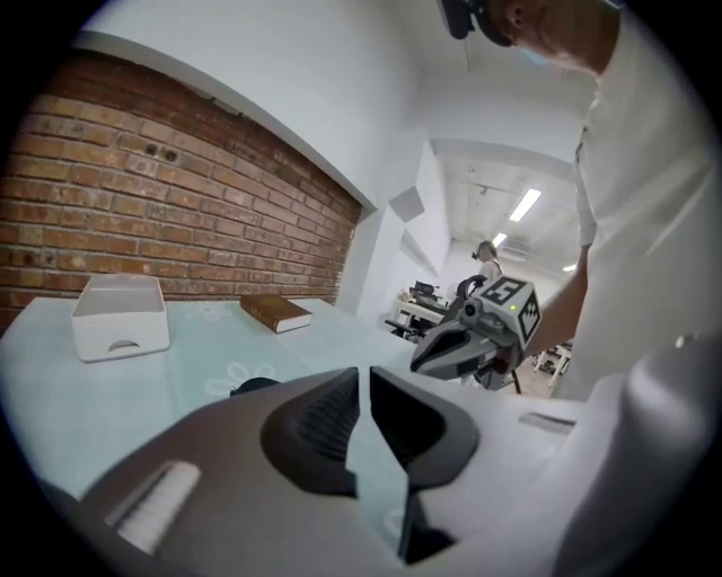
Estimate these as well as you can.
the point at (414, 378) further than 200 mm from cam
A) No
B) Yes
A) No
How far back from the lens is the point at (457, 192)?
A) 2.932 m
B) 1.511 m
A) 2.932 m
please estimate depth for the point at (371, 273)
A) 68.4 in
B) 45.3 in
B) 45.3 in
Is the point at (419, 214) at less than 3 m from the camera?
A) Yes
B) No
A) Yes
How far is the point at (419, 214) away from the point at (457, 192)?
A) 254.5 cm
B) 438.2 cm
A) 254.5 cm
